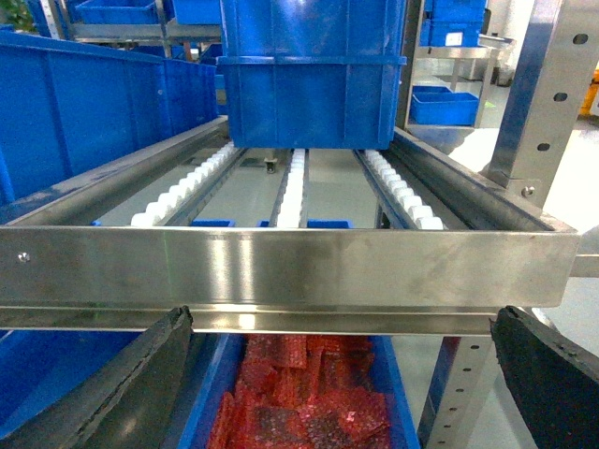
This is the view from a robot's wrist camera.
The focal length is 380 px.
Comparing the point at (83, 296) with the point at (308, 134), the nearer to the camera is the point at (83, 296).
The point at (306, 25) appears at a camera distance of 66.9 cm.
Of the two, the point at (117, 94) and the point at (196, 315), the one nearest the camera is the point at (196, 315).
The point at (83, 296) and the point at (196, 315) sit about 9.2 cm from each other.
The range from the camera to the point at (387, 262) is 29.3 cm.
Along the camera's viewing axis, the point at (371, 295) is 30.4 cm out.
